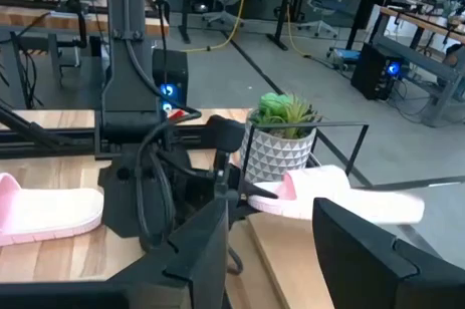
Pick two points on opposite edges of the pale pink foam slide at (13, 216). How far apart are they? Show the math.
Actual span: about 10.1 cm
Edges: (7, 173), (18, 243)
Span in the image = sqrt((18 - 7)^2 + (243 - 173)^2) = 71 px
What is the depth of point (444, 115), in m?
3.353
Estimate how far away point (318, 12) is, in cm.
556.2
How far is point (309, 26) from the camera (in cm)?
568.7
